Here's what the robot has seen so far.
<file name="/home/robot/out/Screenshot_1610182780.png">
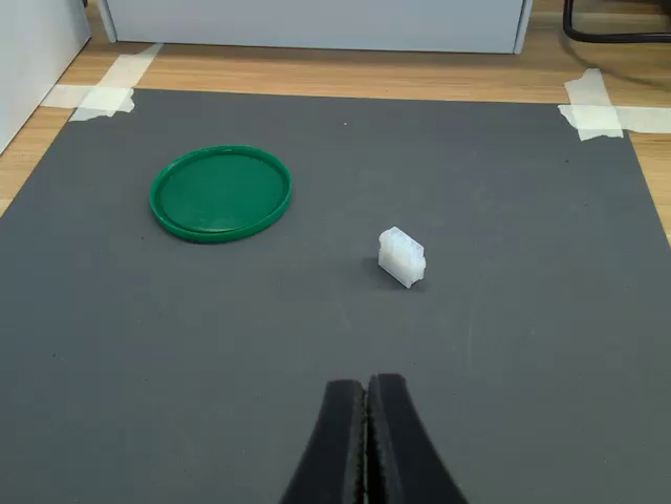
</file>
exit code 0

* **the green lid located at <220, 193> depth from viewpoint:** 15.8 in
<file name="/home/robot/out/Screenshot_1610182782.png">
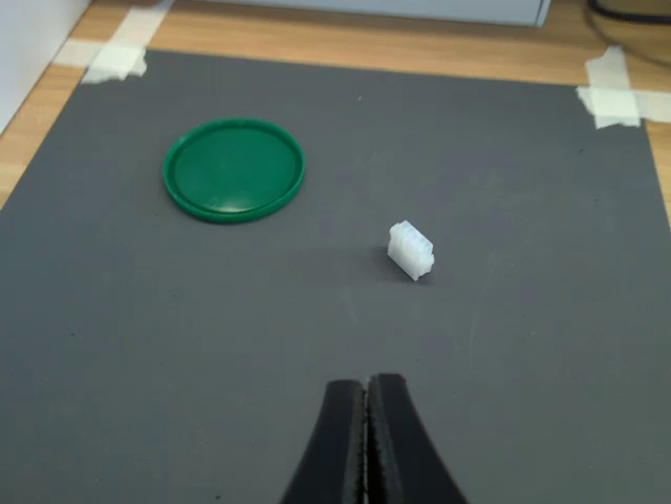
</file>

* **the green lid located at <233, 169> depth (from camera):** 15.9 in
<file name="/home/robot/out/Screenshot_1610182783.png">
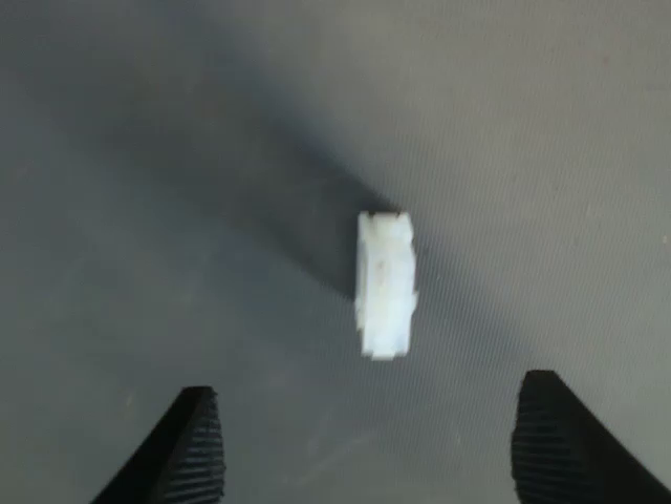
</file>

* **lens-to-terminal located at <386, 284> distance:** 5.8 in
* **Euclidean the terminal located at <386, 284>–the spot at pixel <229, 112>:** 2.2 in
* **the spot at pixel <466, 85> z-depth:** 6.0 in
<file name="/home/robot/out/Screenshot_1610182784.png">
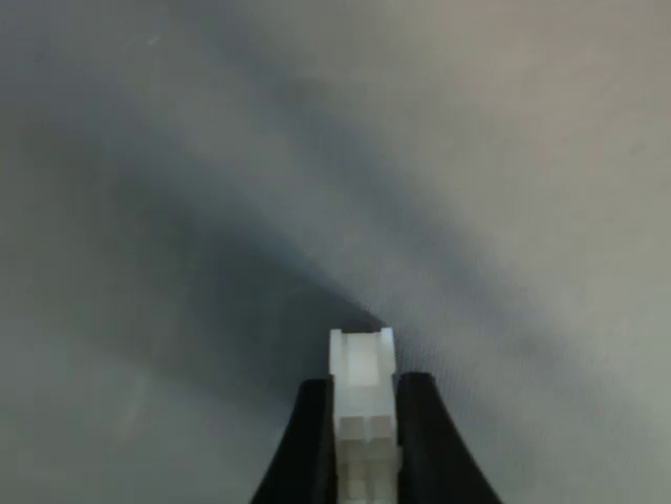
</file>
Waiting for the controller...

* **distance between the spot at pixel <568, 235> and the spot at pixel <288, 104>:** 2.2 in
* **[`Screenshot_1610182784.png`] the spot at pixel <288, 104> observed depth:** 4.3 in
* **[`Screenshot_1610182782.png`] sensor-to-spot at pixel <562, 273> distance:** 14.2 in
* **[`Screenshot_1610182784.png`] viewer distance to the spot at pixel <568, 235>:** 4.7 in
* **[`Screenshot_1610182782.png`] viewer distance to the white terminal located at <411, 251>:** 13.8 in
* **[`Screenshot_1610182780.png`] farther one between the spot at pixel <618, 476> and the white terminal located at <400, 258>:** the white terminal located at <400, 258>
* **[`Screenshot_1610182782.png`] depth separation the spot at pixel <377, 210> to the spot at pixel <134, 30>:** 4.4 in
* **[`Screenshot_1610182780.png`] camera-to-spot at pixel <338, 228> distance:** 15.2 in
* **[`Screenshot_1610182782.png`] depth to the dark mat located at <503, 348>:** 13.0 in
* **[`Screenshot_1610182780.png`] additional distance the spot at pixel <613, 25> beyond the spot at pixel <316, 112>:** 3.2 in
